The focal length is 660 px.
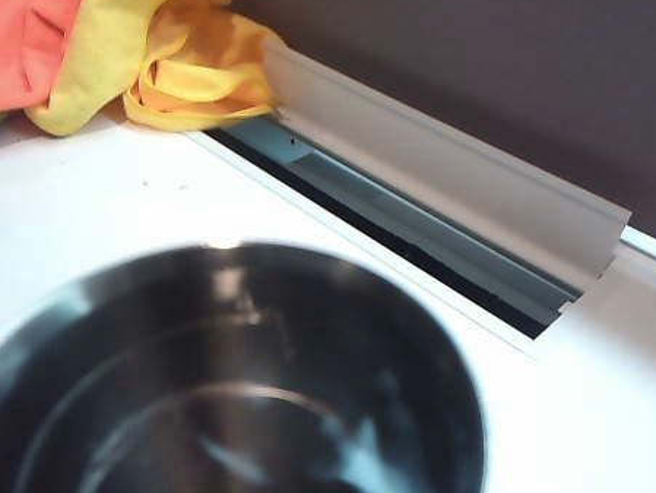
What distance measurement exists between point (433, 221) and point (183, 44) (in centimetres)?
29.8

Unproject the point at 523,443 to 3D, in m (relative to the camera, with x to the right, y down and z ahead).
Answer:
(0.109, 0.110, 0.365)

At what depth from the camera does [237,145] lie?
591mm

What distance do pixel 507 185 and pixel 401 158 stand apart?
101 mm

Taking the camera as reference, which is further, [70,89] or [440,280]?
[70,89]

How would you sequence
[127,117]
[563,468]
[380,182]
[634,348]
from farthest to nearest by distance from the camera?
[127,117] > [380,182] > [634,348] > [563,468]

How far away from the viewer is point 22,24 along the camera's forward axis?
588mm

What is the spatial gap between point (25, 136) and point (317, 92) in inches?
10.08

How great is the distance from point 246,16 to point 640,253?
0.427 meters

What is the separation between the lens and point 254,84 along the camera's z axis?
0.617 metres

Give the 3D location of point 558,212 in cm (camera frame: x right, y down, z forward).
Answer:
(16.5, -2.4, 47.7)

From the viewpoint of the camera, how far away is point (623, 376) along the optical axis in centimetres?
40.6

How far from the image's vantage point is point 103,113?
620 millimetres

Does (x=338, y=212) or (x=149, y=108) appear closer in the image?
(x=338, y=212)

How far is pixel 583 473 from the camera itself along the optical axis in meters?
0.352

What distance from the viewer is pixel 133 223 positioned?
0.499 metres

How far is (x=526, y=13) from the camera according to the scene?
463 mm

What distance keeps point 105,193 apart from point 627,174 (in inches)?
15.20

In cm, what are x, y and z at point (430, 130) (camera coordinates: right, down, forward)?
(8.1, -9.1, 53.3)

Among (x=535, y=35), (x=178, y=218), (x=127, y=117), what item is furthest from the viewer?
(x=127, y=117)

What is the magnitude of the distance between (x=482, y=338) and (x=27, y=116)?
1.467 feet

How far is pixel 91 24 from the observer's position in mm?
555

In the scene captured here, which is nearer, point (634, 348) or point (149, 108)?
point (634, 348)
